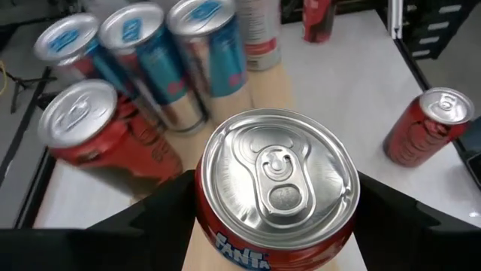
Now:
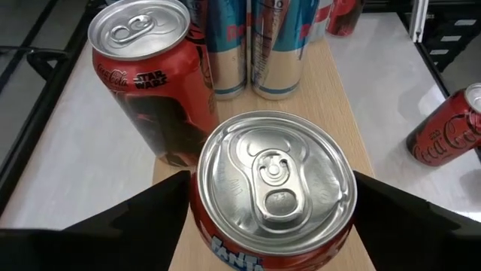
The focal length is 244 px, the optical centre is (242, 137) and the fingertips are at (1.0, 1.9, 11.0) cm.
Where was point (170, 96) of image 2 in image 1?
[113, 163]
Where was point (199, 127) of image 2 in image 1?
[151, 175]
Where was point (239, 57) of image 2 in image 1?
[191, 101]
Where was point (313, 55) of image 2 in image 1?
[268, 81]
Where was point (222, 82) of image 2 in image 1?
[182, 123]
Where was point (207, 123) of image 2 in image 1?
[158, 169]
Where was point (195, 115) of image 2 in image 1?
[141, 169]
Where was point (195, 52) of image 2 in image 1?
[124, 126]
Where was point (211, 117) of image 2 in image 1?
[161, 164]
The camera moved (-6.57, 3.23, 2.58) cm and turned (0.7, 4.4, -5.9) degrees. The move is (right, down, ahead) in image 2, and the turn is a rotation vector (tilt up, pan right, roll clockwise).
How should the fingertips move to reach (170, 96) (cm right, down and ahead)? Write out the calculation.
Same point in image 1: (113, 163)
Lens distortion: small
Corrected for the turn = (113, 163) rotated by (-0.7, -4.4, 5.9) degrees = (86, 152)
Shift in x = 86 − 170 = -84 px
Pixels from centre = 86 − 242 = -156 px
Depth = (focal length × move right − pixels from centre × move ahead) / shift = (244 × (-6.57) − (-156) × 2.58) / (-84) = (-1603.08 − (-402.48)) / (-84) = -1200.6 / (-84) = 14.3 cm
Right of the camera = (x − centre x) × depth / focal length = (170 − 242) × 14.3 / 244 = -4.2 cm
Down from the camera = (y − centre y) × depth / focal length = (96 − 137) × 14.3 / 244 = -2.4 cm
Offset = (right, down, depth) − fingertips = (-4.2, -2.4, 14.3) − (1.0, 1.9, 11.0) = (-5.2, -4.3, 3.3) cm
Would the fingertips close on that exact spot? no
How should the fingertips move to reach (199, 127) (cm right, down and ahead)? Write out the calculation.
Same point in image 1: (151, 175)
Lens distortion: small
Corrected for the turn = (151, 175) rotated by (-0.7, -4.4, 5.9) degrees = (125, 168)
Shift in x = 125 − 199 = -74 px
Pixels from centre = 125 − 242 = -117 px
Depth = (focal length × move right − pixels from centre × move ahead) / shift = (244 × (-6.57) − (-117) × 2.58) / (-74) = (-1603.08 − (-301.86)) / (-74) = -1301.22 / (-74) = 17.6 cm
Right of the camera = (x − centre x) × depth / focal length = (199 − 242) × 17.6 / 244 = -3.1 cm
Down from the camera = (y − centre y) × depth / focal length = (127 − 137) × 17.6 / 244 = -0.7 cm
Offset = (right, down, depth) − fingertips = (-3.1, -0.7, 17.6) − (1.0, 1.9, 11.0) = (-4.1, -2.6, 6.6) cm
Would the fingertips close on that exact spot? no
